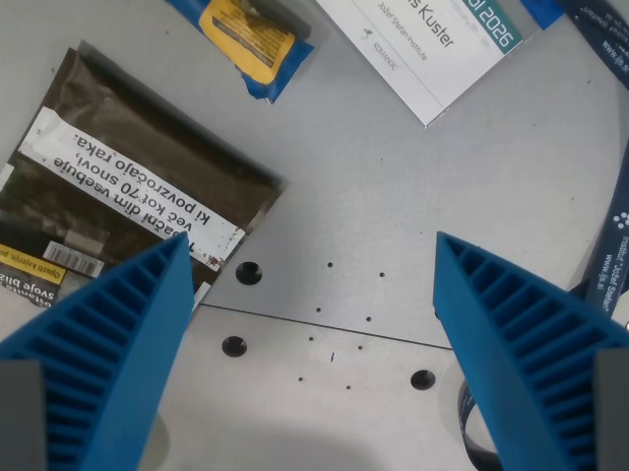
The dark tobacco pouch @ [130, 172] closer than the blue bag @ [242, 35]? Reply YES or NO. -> NO.
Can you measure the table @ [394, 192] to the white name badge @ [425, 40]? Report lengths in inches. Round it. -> 4 in.
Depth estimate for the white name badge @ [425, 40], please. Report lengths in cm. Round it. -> 35 cm.
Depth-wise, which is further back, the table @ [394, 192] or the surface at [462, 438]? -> The surface at [462, 438].
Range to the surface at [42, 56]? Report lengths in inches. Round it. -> 14 in.
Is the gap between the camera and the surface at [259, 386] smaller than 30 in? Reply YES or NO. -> YES.
